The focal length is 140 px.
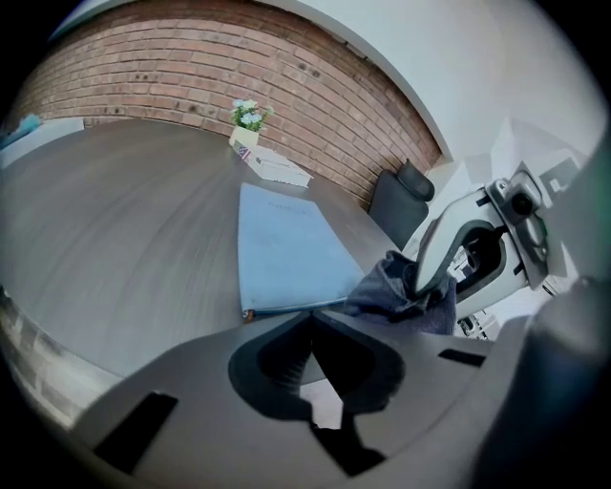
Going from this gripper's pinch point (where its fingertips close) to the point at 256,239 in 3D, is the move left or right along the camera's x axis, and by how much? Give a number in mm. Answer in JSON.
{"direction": "left", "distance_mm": 62}

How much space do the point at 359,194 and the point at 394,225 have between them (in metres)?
0.322

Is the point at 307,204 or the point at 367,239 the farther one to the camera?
the point at 367,239

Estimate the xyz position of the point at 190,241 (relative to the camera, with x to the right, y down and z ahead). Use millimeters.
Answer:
(-108, -1, 112)

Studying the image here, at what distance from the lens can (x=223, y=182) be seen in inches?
8.58

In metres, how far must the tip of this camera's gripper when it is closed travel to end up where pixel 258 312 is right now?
0.046

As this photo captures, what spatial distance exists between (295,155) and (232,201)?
0.633m

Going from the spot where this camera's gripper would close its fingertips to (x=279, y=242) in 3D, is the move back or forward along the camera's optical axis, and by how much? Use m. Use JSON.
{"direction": "forward", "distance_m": 0.053}

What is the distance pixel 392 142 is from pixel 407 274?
0.996 meters

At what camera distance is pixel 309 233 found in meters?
0.208

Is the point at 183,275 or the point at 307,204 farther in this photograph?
the point at 307,204

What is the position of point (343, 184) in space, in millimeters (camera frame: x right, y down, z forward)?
(227, -359, 854)

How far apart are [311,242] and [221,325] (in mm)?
141

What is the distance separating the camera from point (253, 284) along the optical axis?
0.109 m

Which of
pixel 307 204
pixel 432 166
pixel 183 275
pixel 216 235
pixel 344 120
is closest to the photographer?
pixel 183 275

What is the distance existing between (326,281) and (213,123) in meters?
0.810

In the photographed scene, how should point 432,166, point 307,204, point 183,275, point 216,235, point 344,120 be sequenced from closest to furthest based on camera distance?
point 183,275 → point 216,235 → point 307,204 → point 344,120 → point 432,166

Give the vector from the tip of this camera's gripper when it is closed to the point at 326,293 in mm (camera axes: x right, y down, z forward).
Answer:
(11, -1, 29)

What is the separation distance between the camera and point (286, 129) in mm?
588

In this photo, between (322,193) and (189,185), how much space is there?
382 mm

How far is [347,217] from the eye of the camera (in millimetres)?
399

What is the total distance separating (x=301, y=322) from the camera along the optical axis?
0.293 feet

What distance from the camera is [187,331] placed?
0.066m

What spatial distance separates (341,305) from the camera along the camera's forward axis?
0.472 ft

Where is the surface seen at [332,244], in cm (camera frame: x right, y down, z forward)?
(3.9, 0.3, 21.5)

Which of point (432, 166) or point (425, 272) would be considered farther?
point (432, 166)

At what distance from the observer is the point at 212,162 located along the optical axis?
0.258 metres
